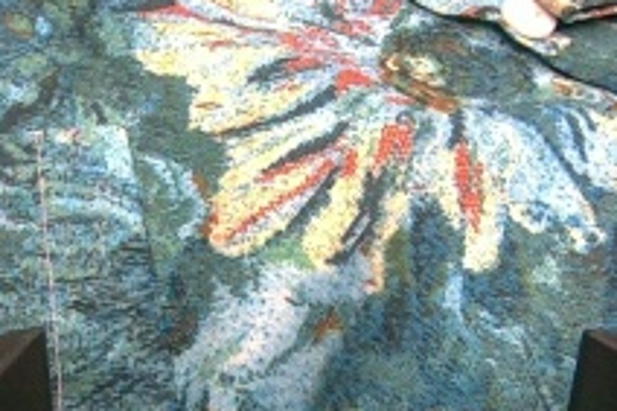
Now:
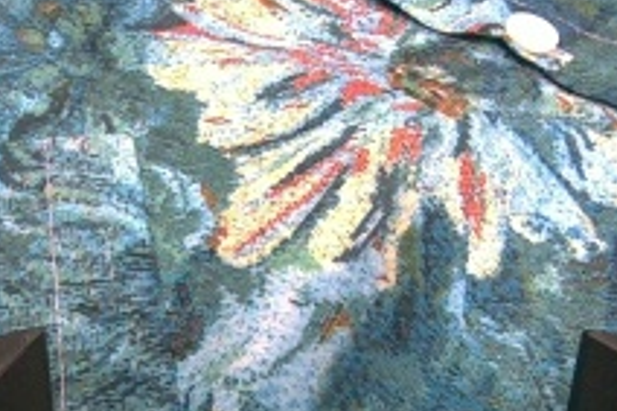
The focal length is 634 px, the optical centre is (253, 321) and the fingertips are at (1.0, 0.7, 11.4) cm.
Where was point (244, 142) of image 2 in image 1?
[235, 124]
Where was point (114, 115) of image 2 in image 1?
[105, 104]
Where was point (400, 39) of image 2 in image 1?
[394, 20]
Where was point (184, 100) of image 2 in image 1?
[175, 86]
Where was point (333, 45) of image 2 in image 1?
[325, 27]
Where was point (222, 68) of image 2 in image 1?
[212, 51]
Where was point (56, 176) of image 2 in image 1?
[48, 170]
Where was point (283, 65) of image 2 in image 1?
[275, 49]
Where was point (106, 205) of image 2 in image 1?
[99, 199]
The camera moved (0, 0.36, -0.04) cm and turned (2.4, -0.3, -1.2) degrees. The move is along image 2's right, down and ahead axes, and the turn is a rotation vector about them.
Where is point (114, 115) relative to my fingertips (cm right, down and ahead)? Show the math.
Same point in image 1: (105, 104)
Lens distortion: small
With the camera's turn undone = (105, 104) rotated by (-2.4, 0.3, 1.2) degrees = (115, 131)
Shift in y = 131 − 115 = 16 px
Pixels from centre = 131 − 321 = -190 px
Depth = (focal length × move down − pixels from centre × move ahead) / shift = (634 × 0.36 − (-190) × (-0.04)) / 16 = (228.24 − 7.6) / 16 = 220.64 / 16 = 13.8 cm
Right of the camera = (x − centre x) × depth / focal length = (114 − 253) × 13.8 / 634 = -3.0 cm
Down from the camera = (y − centre y) × depth / focal length = (115 − 321) × 13.8 / 634 = -4.5 cm
From the fingertips = (right, down, depth) − fingertips = (-3.0, -4.5, 13.8) − (1.0, 0.7, 11.4) = (-4.0, -5.2, 2.4) cm
If I closed now, would that point be between the fingertips? no
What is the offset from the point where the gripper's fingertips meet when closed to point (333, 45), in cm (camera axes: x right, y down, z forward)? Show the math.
Same point in image 1: (325, 27)
Lens distortion: small
With the camera's turn undone = (325, 27) rotated by (-2.4, 0.3, 1.2) degrees = (333, 60)
Shift in y = 60 − 45 = 15 px
Pixels from centre = 60 − 321 = -261 px
Depth = (focal length × move down − pixels from centre × move ahead) / shift = (634 × 0.36 − (-261) × (-0.04)) / 15 = (228.24 − 10.44) / 15 = 217.8 / 15 = 14.5 cm
Right of the camera = (x − centre x) × depth / focal length = (333 − 253) × 14.5 / 634 = 1.8 cm
Down from the camera = (y − centre y) × depth / focal length = (45 − 321) × 14.5 / 634 = -6.3 cm
From the fingertips = (right, down, depth) − fingertips = (1.8, -6.3, 14.5) − (1.0, 0.7, 11.4) = (0.8, -7.0, 3.1) cm
If I closed now, would that point be between the fingertips? no
